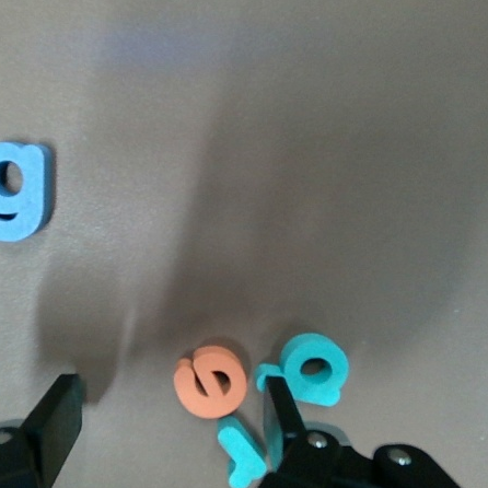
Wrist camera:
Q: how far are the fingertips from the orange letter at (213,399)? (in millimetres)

18mm.

